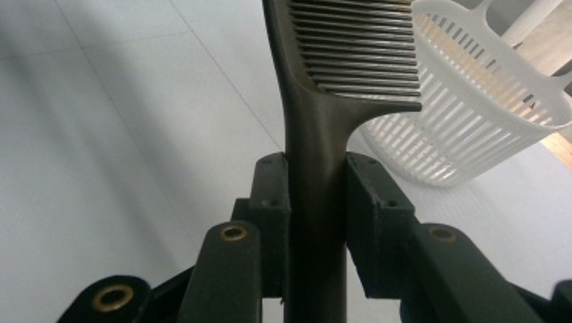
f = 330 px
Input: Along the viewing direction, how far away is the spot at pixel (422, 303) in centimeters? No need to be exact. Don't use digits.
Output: six centimetres
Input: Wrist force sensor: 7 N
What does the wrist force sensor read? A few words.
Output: 7 N
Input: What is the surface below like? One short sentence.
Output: It is a pale, smooth surface with thin straight lines.
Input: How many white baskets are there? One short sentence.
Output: There is one white basket.
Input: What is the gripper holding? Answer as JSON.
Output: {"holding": "dark comb"}
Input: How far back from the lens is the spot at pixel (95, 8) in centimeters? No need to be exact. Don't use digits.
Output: twenty-eight centimetres
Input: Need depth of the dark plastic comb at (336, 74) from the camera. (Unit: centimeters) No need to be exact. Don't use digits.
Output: nine centimetres
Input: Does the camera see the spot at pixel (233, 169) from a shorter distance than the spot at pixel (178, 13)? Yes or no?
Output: yes
